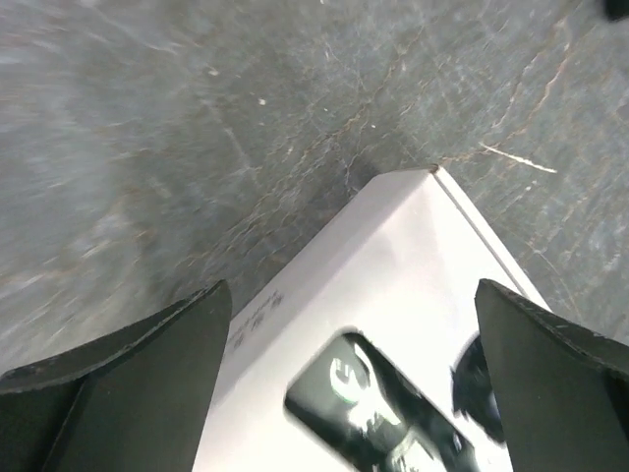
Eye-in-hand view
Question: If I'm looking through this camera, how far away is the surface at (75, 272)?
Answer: 7.9 inches.

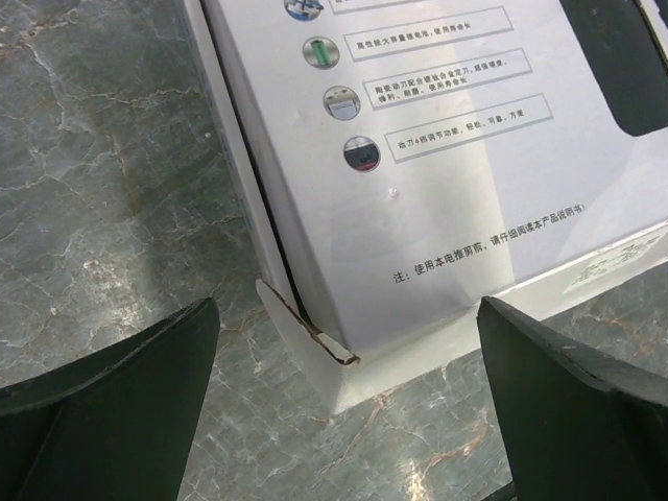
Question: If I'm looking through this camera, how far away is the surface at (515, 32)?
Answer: 7.2 inches.

